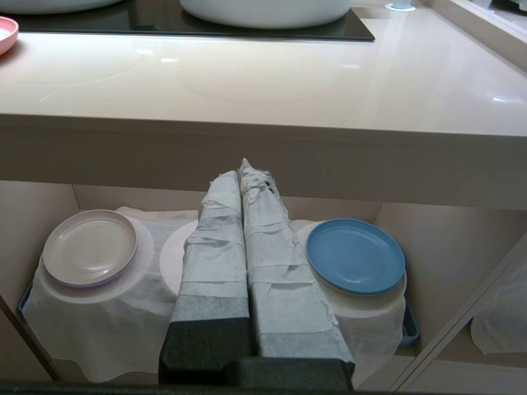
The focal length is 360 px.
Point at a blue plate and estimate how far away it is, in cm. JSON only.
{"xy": [354, 255], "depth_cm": 74.0}
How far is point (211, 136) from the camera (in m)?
0.362
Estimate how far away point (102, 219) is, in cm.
79.8
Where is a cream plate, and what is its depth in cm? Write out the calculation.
Location: (89, 248)
Endpoints: (56, 281), (122, 215)
Apparent span = √((122 − 56)² + (281 − 215)²) = 93 px
Physical span ≈ 19.0 cm
Depth = focal length × physical span / apparent span = 360 × 19.0 / 93 = 73.5 cm
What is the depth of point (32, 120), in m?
0.367
